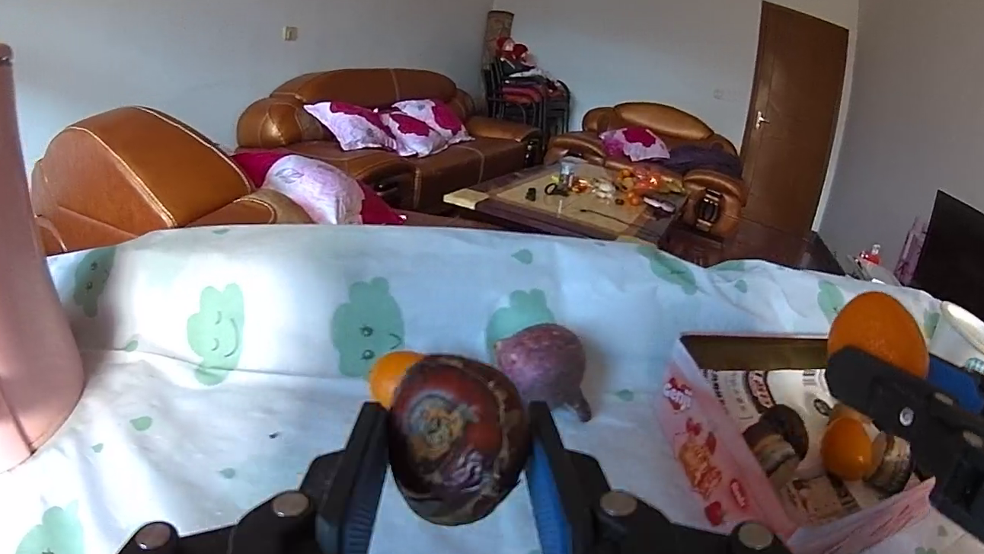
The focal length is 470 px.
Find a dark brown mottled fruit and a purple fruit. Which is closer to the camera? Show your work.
Dark brown mottled fruit: at (458, 440), depth ~ 9.7 cm
Purple fruit: at (541, 366), depth ~ 23.2 cm
Compare the depths: 9.7 < 23.2
Answer: dark brown mottled fruit
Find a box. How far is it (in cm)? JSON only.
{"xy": [710, 449], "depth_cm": 19.5}
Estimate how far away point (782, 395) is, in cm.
26.7
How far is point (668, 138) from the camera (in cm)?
339.8
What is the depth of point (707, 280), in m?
0.299
